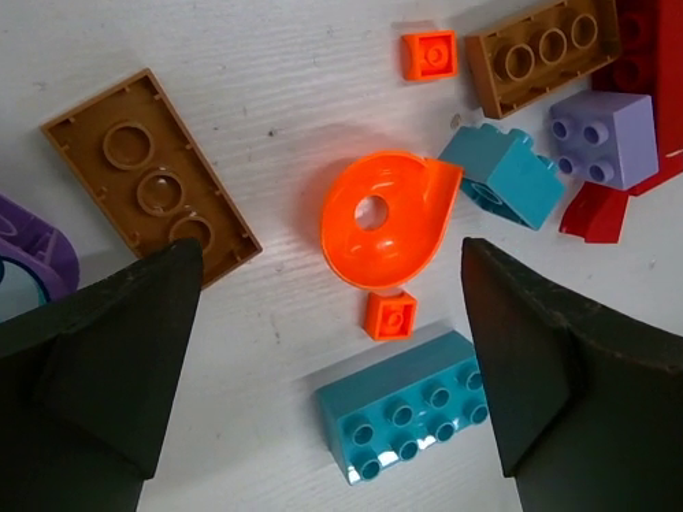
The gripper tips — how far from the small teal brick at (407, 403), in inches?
~3.2 inches
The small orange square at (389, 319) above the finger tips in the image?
No
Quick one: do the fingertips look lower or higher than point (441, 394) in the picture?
Higher
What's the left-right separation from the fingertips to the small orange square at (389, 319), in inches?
Right 0.8 inches
